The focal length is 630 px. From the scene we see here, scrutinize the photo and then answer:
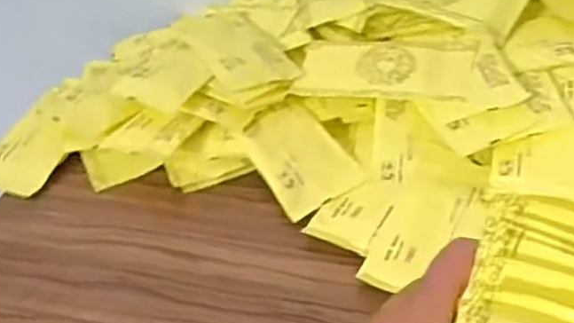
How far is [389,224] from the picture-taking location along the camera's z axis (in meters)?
0.532

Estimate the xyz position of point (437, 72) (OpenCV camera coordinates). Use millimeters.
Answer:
(147, -87, 609)

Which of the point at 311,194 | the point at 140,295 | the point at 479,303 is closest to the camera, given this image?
the point at 479,303

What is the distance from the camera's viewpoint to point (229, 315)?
1.608 feet

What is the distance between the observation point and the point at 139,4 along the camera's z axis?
3.565 ft

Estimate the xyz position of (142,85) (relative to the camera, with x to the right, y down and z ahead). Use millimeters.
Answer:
(-149, -78, 650)

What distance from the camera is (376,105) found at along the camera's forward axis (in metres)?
0.617

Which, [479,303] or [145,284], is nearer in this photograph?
[479,303]

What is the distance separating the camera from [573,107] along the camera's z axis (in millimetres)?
569

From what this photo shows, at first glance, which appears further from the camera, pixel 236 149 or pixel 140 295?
pixel 236 149

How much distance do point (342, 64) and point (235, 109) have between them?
12.2 cm

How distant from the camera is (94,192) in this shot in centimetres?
62.5

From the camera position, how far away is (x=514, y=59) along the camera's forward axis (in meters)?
0.609

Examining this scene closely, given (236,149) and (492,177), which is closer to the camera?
(492,177)

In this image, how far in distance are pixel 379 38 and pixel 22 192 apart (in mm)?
404

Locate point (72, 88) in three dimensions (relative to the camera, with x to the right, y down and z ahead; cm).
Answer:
(-23.7, -8.1, 69.8)

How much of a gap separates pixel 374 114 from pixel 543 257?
13.75 inches

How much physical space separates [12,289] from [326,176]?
283mm

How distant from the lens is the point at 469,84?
0.593 meters

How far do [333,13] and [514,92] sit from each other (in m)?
0.234

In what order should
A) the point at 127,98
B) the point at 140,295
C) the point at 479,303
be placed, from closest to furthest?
1. the point at 479,303
2. the point at 140,295
3. the point at 127,98

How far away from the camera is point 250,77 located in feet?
2.128

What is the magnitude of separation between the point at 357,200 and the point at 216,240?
131mm
